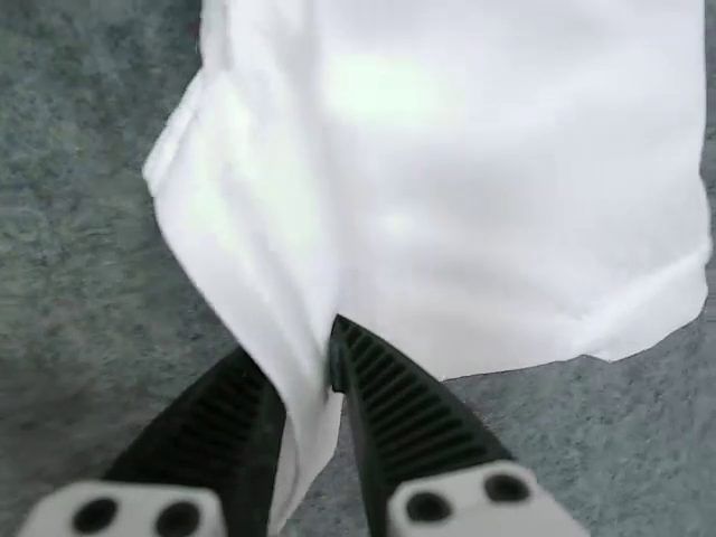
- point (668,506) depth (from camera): 32 cm
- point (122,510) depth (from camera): 7 cm
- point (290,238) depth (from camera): 14 cm
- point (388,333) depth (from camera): 18 cm
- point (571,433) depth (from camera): 25 cm
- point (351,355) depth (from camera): 12 cm
